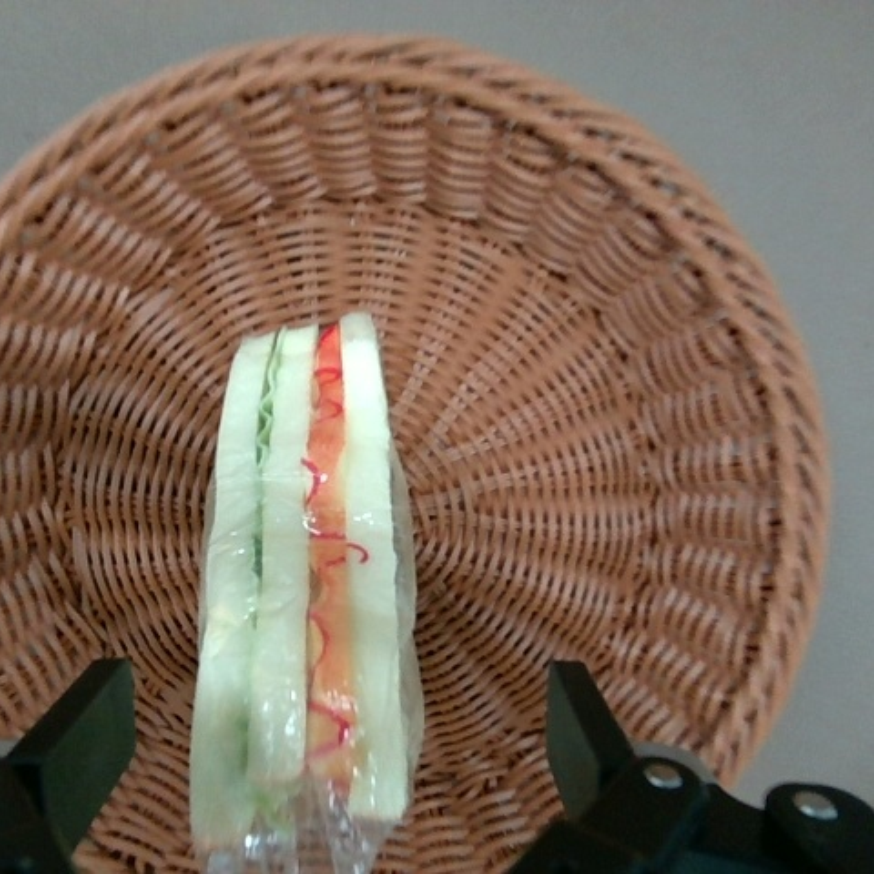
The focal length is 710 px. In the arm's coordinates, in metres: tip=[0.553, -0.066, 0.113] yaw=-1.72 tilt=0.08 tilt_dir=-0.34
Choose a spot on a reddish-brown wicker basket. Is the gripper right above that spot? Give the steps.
Reddish-brown wicker basket: at (614, 439)
Where the gripper would land: (345, 672)
Offset right in the picture ≈ 0.092 m
Offset up in the picture ≈ 0.045 m
Picture right, in the arm's axes = (cos(yaw), sin(yaw)) = (cos(-1.72), sin(-1.72)) = (-0.149, -0.989)
Picture up, in the arm's axes = (-sin(yaw), cos(yaw)) = (0.989, -0.149)
Move = offset right × picture right + offset up × picture up = 0.092 × (-0.149, -0.989) + 0.045 × (0.989, -0.149) = (0.031, -0.098) m
New position = tip + move = (0.553, -0.066) + (0.031, -0.098) = (0.584, -0.164) m
Length of the move = √(0.031² + (-0.098)²) = 0.103 m
Lined up (within 0.02 m)? 0.103 ≥ 0.02, so no
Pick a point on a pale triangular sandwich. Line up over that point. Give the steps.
Pale triangular sandwich: at (308, 601)
Where the gripper would land: (345, 672)
Offset right in the picture ≈ -0.009 m
Offset up in the picture ≈ 0.015 m
Picture right, in the arm's axes = (cos(yaw), sin(yaw)) = (cos(-1.72), sin(-1.72)) = (-0.149, -0.989)
Picture up, in the arm's axes = (-sin(yaw), cos(yaw)) = (0.989, -0.149)
Move = offset right × picture right + offset up × picture up = -0.009 × (-0.149, -0.989) + 0.015 × (0.989, -0.149) = (0.016, 0.007) m
New position = tip + move = (0.553, -0.066) + (0.016, 0.007) = (0.569, -0.059) m
Length of the move = √(0.016² + 0.007²) = 0.017 m
Lined up to begin with (within 0.02 m)? 0.017 < 0.02, so yes
